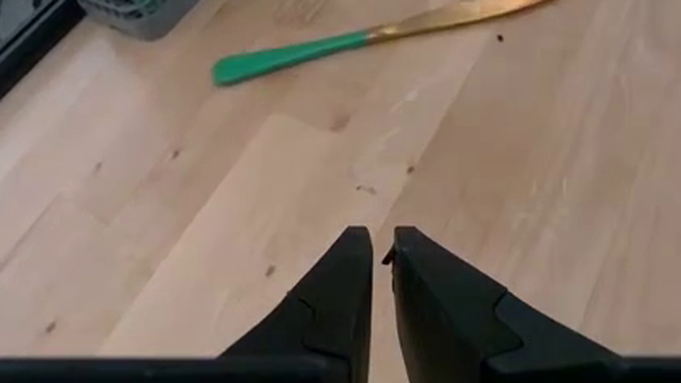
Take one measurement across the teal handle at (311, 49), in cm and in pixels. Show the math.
Actual size ≈ 10.0 cm
Edges: (213, 74), (368, 36)
Size in the image = √((368 - 213)² + (74 - 36)²) = 160 px
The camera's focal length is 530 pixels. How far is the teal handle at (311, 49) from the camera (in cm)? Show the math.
Depth = focal length × actual size / size in the image = 530 × 10.0 / 160 = 33.1 cm
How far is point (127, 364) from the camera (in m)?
0.04
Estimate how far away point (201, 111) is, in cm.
32.5
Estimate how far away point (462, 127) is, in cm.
27.1
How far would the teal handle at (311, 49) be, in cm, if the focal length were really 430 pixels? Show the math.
Depth = focal length × actual size / size in the image = 430 × 10.0 / 160 = 26.9 cm
